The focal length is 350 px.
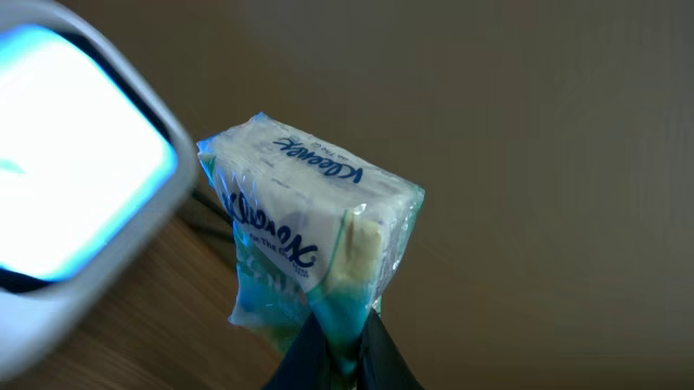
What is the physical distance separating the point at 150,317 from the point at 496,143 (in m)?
0.258

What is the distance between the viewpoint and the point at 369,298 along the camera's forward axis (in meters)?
0.077

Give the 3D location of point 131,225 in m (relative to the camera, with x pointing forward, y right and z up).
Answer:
(0.150, -0.091, -0.014)

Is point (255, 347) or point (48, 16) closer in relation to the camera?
point (48, 16)

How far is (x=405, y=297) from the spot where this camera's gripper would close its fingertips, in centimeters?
25.4

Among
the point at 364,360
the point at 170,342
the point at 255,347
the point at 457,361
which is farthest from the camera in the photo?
the point at 457,361

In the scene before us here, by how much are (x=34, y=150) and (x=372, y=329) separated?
0.132 metres

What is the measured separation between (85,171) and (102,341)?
11.5 centimetres

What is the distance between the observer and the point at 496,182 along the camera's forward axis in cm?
25.7

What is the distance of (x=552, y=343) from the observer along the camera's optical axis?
346mm

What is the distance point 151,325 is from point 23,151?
0.144m

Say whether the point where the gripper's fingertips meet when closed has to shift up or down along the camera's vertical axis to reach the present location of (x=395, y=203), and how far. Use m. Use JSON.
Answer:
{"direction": "up", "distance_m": 0.033}

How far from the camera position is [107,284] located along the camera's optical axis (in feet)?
0.678

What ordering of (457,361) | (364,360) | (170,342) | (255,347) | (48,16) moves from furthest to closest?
(457,361) > (255,347) > (170,342) > (48,16) > (364,360)

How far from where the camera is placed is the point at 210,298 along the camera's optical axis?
0.278 metres

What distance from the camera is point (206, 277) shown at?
0.279m

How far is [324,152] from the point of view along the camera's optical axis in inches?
3.65

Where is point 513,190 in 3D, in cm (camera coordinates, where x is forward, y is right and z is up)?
(25.9, 12.5, 0.3)

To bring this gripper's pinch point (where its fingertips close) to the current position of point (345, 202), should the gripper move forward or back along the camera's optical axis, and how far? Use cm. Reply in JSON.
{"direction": "back", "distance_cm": 2.0}

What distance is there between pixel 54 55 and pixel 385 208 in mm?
141

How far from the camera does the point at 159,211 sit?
162mm

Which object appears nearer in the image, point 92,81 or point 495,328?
point 92,81

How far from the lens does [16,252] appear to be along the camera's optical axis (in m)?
0.117

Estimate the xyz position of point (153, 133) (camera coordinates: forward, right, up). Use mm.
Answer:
(162, -88, 28)

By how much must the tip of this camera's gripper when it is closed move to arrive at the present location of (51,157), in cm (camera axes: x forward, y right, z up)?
(3.2, -10.6, 4.8)

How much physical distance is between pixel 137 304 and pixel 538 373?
1.275ft

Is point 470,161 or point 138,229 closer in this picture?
point 138,229
